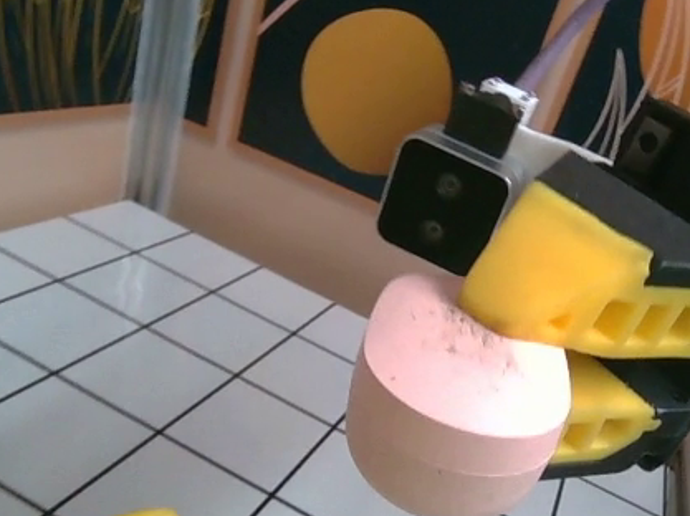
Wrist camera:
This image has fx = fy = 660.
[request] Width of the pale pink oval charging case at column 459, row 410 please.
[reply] 3.9 centimetres
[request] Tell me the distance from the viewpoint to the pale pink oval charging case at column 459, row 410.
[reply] 10.9 centimetres
